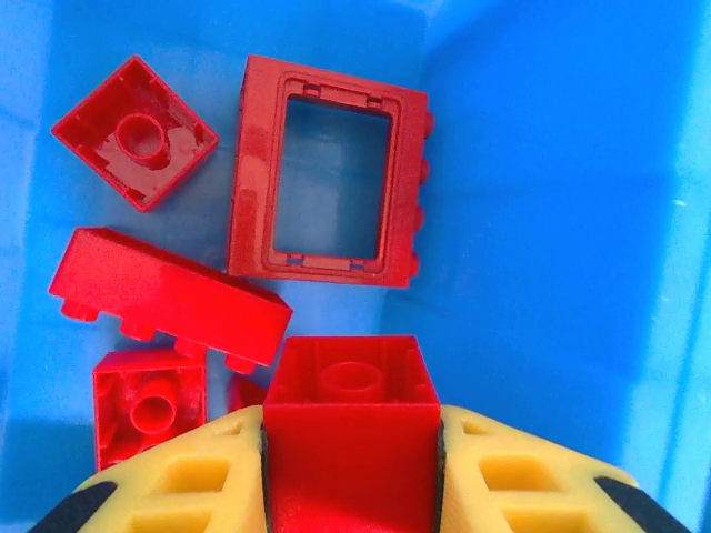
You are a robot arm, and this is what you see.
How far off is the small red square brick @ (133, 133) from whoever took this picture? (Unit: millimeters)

Approximately 127 millimetres.

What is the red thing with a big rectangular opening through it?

It looks like a toy window frame with studs along one side.

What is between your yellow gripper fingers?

A red toy brick

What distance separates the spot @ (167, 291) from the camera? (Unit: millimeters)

Approximately 121 millimetres.

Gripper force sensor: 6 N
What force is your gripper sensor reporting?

Your gripper sensor reports a force of 6 N.

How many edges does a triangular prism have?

Nine edges

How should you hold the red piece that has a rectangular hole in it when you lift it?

Grip one solid side of it gently

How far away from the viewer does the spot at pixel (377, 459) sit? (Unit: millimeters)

Approximately 72 millimetres.

